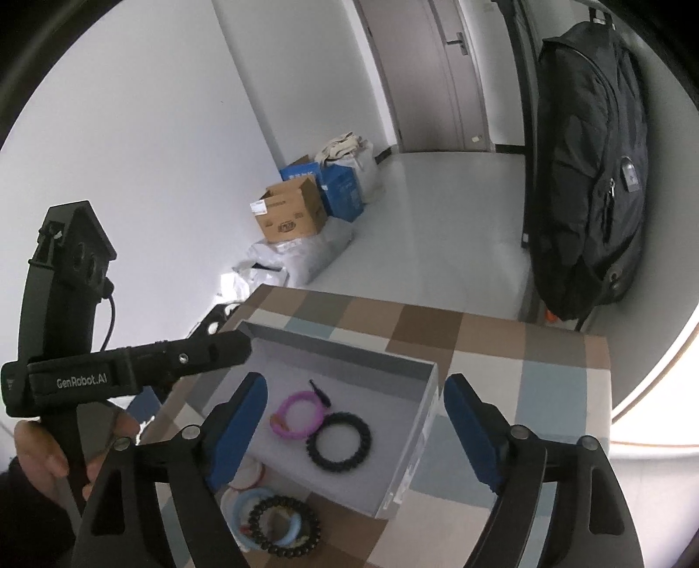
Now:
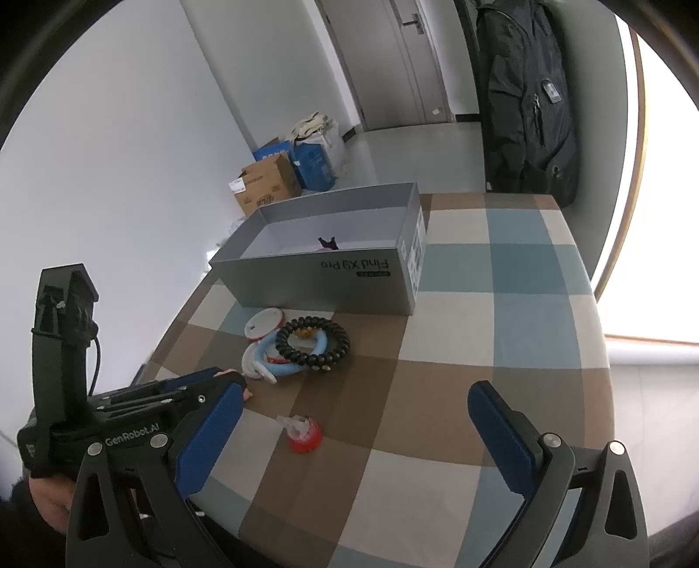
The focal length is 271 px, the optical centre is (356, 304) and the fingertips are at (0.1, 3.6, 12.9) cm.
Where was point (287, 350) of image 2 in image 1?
[255, 532]
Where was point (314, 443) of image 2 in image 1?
out of view
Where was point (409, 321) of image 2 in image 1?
[390, 523]
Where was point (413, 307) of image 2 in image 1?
[397, 512]
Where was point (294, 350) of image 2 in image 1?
[262, 535]
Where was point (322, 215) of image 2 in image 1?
[323, 356]
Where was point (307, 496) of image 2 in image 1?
out of view
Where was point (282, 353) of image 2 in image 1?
[250, 530]
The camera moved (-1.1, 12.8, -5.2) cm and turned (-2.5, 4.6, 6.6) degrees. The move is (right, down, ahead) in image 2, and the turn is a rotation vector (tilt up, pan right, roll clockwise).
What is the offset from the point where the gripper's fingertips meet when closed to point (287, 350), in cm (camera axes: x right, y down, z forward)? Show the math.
In image 1: (255, 532)
Lens distortion: too large to triangulate
Depth by eye ≈ 17.4 cm
Right of the camera ≈ -4.6 cm
Down from the camera ≈ 3.1 cm
Offset = (right, down, depth) - fingertips = (-4.6, 3.1, 17.4) - (0.1, 3.6, 12.9) = (-4.7, -0.5, 4.5) cm
If I closed now, would that point be between the fingertips? no
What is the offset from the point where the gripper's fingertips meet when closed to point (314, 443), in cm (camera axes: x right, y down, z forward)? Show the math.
In image 1: out of view, so can't triangulate
Depth by eye ≈ 15.0 cm
Right of the camera ≈ -2.6 cm
Down from the camera ≈ 8.6 cm
Offset = (right, down, depth) - fingertips = (-2.6, 8.6, 15.0) - (0.1, 3.6, 12.9) = (-2.7, 5.0, 2.1) cm
If I closed now, would that point be between the fingertips? no
